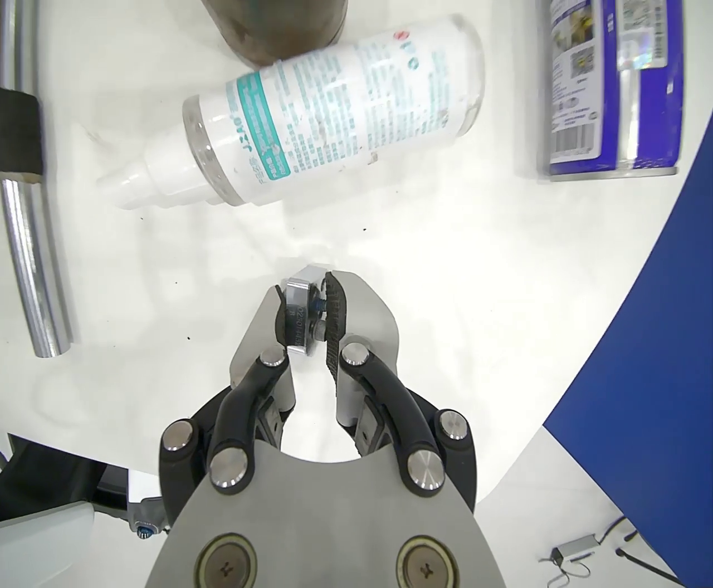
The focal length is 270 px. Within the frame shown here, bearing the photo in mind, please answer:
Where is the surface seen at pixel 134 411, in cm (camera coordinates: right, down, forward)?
(-12.5, 7.6, 15.5)

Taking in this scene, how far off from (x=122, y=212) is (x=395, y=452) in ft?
0.493

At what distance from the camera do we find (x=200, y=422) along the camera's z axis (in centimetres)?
7.4

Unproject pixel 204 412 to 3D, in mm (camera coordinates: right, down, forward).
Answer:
(-41, 38, 77)

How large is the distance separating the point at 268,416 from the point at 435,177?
121 millimetres

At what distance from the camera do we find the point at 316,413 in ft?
0.536

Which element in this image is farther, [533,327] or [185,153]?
[533,327]

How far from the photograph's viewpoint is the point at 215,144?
8.3cm

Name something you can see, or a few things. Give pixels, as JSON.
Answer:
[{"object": "black band", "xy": [19, 134]}]

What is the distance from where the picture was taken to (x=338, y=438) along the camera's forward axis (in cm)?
17.0

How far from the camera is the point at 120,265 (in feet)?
0.427

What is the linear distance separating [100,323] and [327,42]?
172 millimetres

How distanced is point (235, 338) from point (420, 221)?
0.376 feet

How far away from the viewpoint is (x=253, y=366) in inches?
3.30

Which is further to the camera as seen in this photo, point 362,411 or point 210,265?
point 210,265

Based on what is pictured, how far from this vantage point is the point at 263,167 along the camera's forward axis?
0.088 m

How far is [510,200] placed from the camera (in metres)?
0.130

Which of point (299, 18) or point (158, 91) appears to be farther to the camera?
point (158, 91)
